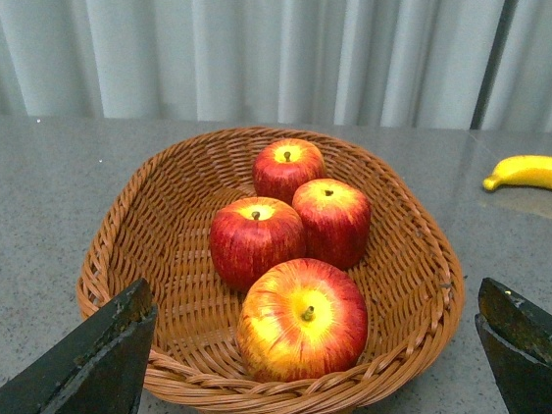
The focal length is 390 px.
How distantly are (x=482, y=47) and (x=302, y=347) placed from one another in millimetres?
618

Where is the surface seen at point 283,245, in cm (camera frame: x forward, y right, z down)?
(26.1, 0.5, 2.6)

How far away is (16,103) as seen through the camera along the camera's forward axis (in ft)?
2.338

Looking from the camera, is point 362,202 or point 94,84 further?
point 94,84

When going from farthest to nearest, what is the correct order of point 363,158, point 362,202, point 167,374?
1. point 363,158
2. point 362,202
3. point 167,374

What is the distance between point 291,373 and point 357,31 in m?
0.564

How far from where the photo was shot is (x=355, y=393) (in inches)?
6.60

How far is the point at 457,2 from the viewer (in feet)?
1.987

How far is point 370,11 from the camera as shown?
0.604 m

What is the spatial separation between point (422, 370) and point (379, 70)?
0.586 meters

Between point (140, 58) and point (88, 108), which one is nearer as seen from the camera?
point (140, 58)

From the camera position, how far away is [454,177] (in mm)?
515

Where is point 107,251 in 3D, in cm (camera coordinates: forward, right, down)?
(25.0, -10.9, 2.9)

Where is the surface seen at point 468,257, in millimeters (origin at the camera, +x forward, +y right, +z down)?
(366, 180, 47)

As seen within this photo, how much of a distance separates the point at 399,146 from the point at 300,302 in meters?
0.464

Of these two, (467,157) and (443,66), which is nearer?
(467,157)

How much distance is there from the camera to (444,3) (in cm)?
61.8

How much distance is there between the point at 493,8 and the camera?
0.581 meters

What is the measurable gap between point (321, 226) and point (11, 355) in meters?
0.229

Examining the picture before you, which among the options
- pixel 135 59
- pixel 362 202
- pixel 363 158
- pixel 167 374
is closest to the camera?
pixel 167 374

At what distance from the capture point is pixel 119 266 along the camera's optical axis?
25.6 centimetres

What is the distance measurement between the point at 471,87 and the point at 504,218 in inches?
12.43

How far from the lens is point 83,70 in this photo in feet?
2.242
